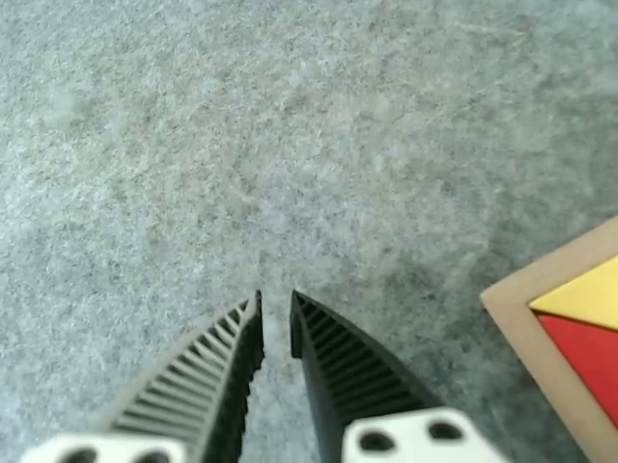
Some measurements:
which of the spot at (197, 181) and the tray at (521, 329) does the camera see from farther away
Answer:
The spot at (197, 181).
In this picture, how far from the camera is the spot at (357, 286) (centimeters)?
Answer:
15.5 centimeters.
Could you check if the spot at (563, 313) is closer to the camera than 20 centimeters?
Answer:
Yes.
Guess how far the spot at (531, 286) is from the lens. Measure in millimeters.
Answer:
120 millimeters.
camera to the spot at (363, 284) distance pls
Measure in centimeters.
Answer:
15.4 centimeters.
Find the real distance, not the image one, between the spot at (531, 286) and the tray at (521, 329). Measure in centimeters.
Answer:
1.2 centimeters.
